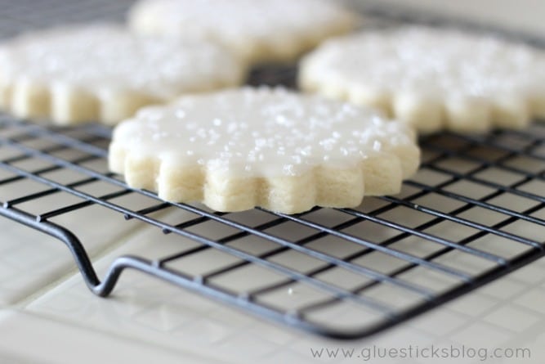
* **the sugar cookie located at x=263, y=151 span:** 3 inches
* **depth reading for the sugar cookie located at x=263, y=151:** 13 inches
